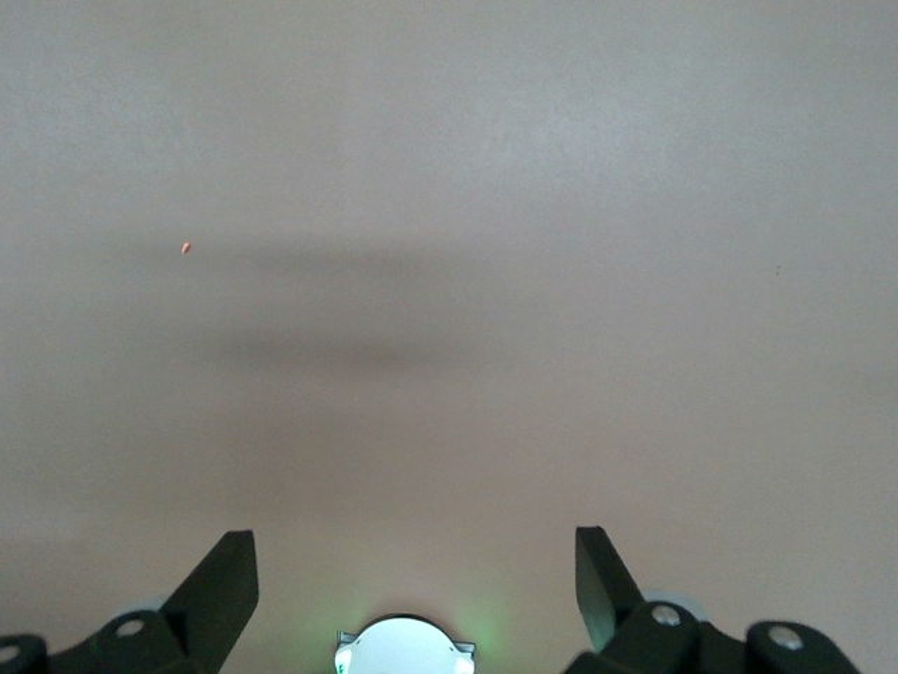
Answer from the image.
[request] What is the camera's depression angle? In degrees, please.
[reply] 73
